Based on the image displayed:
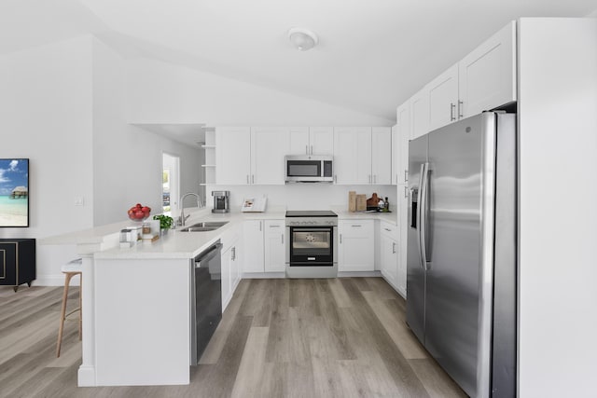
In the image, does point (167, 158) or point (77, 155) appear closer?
point (77, 155)

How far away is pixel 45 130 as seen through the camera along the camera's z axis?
3.75 metres

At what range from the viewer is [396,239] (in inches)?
136

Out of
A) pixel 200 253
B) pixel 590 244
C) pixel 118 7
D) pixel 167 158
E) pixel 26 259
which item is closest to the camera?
pixel 590 244

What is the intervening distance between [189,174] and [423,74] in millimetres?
5539

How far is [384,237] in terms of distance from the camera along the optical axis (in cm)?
385

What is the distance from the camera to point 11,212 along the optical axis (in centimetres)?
374

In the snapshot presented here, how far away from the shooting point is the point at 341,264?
4.09 m

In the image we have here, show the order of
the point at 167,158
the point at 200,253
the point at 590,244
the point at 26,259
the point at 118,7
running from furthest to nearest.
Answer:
the point at 167,158 > the point at 26,259 > the point at 118,7 > the point at 200,253 > the point at 590,244

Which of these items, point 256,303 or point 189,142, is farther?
point 189,142

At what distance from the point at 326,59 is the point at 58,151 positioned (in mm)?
3555

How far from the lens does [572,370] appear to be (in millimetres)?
1587

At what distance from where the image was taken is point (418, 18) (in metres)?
2.12

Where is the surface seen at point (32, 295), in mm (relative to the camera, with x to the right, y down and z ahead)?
(-3130, 1140, 3445)

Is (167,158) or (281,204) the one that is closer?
(281,204)

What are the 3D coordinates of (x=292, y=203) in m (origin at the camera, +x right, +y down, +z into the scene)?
(-0.10, 0.08, 4.80)

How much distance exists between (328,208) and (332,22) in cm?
289

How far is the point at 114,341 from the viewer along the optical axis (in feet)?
6.21

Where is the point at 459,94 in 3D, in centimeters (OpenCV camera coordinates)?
(114, -74, 207)

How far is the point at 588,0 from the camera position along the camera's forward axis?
5.73ft

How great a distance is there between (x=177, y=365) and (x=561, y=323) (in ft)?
7.41

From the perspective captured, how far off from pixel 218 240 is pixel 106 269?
0.92 m

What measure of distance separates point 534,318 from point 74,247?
186 inches
